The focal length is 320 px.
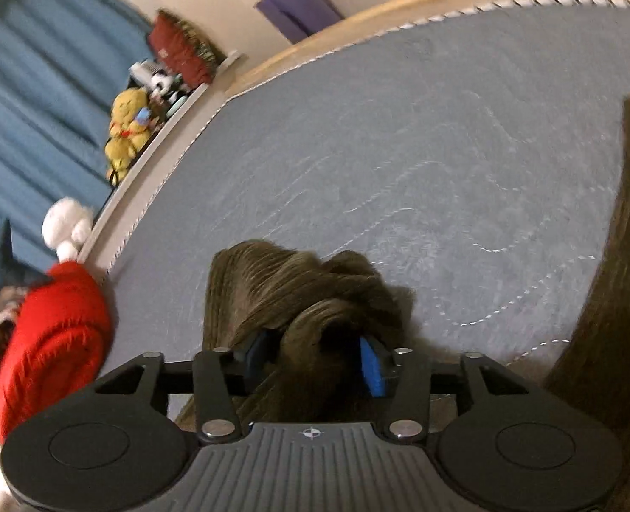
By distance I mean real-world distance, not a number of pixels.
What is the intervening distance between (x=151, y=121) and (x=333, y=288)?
1.355 m

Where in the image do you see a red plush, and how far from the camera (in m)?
[49,341], 0.521 m

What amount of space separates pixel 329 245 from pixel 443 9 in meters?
0.435

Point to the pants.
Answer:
(299,291)

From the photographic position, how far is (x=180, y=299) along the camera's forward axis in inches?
17.85

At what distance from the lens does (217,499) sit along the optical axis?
37 mm

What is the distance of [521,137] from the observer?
201 millimetres

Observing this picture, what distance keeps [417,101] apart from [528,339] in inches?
11.04

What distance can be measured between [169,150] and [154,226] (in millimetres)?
420

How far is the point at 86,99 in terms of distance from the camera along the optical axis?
125.2 centimetres

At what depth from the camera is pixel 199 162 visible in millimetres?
857

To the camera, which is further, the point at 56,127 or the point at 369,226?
the point at 56,127

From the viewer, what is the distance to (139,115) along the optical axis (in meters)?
1.097

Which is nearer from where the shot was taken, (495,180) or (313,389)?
(313,389)

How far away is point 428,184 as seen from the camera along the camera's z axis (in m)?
0.245

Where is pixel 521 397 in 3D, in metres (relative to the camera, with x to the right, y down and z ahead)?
(0.050, 0.034, 0.060)

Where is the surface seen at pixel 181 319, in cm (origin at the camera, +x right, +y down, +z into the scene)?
(-18.9, 8.9, 41.8)

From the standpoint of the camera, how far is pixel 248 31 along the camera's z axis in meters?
1.074

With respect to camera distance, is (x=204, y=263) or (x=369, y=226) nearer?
(x=369, y=226)
